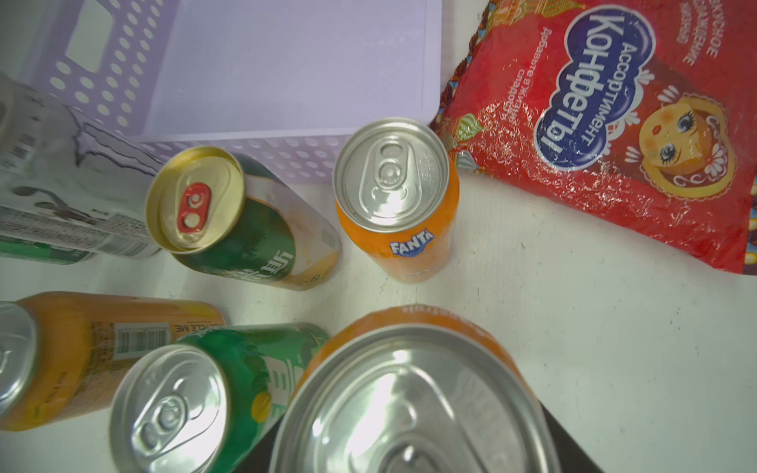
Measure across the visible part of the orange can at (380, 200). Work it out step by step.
Real size ≈ 5.8 cm
Opposite edges: (336, 200), (458, 200)
Size in pixels = 458 - 336 = 122 px
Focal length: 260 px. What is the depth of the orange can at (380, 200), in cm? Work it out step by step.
Depth = focal length * real size / size in pixels = 260 * 5.8 / 122 = 12.4 cm
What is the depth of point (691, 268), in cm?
20.4
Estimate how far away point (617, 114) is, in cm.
19.3
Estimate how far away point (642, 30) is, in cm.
19.8
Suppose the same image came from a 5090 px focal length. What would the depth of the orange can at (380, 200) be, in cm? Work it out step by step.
Depth = focal length * real size / size in pixels = 5090 * 5.8 / 122 = 242.0 cm
